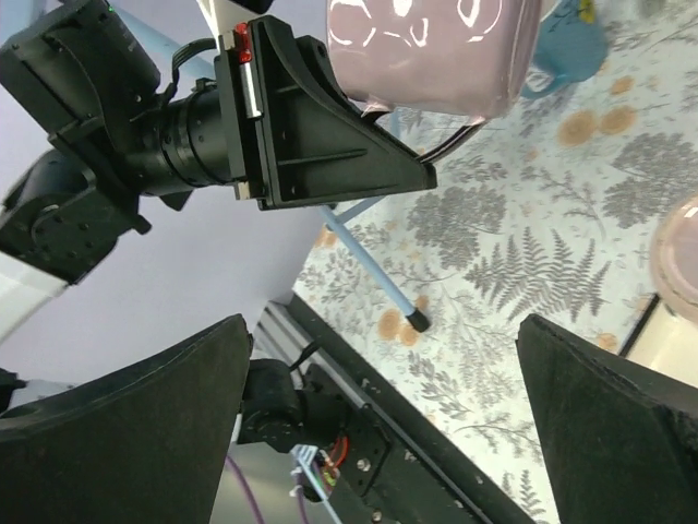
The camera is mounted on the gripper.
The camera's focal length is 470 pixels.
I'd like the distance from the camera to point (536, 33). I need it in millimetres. 207 millimeters
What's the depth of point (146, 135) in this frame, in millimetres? 297 millimeters
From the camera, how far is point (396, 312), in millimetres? 581 millimeters
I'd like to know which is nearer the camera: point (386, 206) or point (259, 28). point (259, 28)
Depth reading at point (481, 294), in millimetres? 486 millimeters
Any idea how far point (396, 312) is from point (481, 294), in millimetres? 127 millimeters
